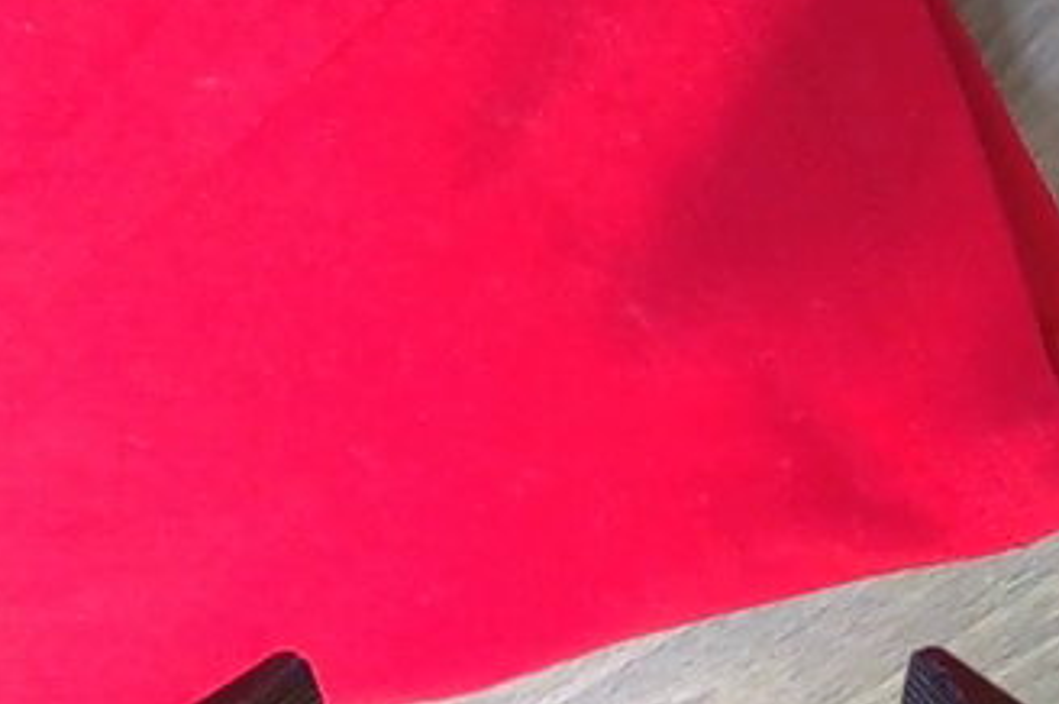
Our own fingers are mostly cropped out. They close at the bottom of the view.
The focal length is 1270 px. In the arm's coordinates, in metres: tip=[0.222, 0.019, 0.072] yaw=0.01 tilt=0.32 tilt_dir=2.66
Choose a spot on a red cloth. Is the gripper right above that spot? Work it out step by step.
Red cloth: pixel (411, 205)
Where the gripper would land: (717, 397)
Error right in the picture: about -0.046 m
Error up in the picture: about 0.026 m
Picture right, in the arm's axes = (cos(yaw), sin(yaw)) = (cos(0.01), sin(0.01)) = (1.000, 0.010)
Picture up, in the arm's axes = (-sin(yaw), cos(yaw)) = (-0.010, 1.000)
Move = error right * picture right + error up * picture up = -0.046 * (1.000, 0.010) + 0.026 * (-0.010, 1.000) = (-0.046, 0.026) m
Goal = tip + move = (0.222, 0.019) + (-0.046, 0.026) = (0.176, 0.045) m
Length of the move = sqrt((-0.046)^2 + 0.026^2) = 0.053 m
Lined up (within 0.02 m)? 0.053 >= 0.02, so no
